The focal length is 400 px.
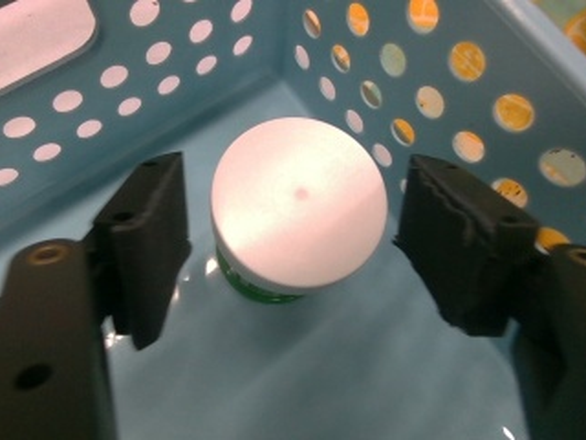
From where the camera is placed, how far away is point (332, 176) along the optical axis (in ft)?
0.299

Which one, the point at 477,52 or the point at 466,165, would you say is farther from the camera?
the point at 466,165

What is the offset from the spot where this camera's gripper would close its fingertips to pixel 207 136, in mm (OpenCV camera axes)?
(-30, -27, 41)

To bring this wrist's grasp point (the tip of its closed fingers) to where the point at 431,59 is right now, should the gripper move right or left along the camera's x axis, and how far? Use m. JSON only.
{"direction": "right", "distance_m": 0.035}

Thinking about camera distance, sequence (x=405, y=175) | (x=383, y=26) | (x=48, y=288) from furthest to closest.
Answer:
(x=405, y=175), (x=383, y=26), (x=48, y=288)

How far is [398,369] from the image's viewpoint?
136 mm

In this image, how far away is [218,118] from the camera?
151mm

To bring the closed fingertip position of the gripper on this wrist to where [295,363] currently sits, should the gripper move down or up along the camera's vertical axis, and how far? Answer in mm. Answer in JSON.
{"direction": "down", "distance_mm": 52}

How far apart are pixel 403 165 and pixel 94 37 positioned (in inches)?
3.75

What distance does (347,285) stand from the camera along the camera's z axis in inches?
5.55

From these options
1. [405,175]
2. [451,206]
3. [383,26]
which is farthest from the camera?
[405,175]

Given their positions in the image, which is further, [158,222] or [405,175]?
[405,175]

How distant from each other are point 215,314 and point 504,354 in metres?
0.099

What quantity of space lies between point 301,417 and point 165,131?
0.111 meters

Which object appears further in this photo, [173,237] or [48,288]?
[173,237]

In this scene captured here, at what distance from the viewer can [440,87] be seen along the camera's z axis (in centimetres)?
9.9

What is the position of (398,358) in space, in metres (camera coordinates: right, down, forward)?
(0.036, 0.047, 0.137)

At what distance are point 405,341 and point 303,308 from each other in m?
0.037

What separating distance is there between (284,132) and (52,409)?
0.070 m

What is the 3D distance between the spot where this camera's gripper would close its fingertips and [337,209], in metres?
0.022

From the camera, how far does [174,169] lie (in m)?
0.091

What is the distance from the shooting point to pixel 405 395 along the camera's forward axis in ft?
0.440

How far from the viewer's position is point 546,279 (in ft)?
0.220

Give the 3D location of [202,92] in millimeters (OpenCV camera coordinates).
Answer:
(-33, -47, 143)

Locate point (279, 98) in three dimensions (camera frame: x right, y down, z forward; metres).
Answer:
(-0.006, -0.048, 0.156)

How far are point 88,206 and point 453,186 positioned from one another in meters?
0.118

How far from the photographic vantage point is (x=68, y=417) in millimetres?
42
